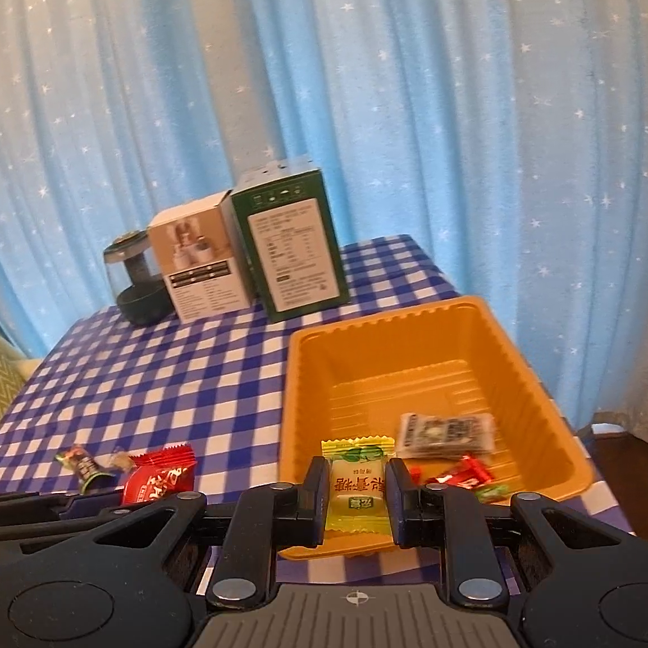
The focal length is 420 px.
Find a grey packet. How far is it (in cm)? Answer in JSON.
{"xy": [445, 434], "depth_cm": 35.6}
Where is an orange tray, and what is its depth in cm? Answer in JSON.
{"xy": [386, 322], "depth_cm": 45.3}
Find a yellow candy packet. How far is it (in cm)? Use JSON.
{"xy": [358, 488], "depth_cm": 13.5}
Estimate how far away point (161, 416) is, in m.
0.489
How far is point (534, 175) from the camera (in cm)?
72.9
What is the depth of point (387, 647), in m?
0.046
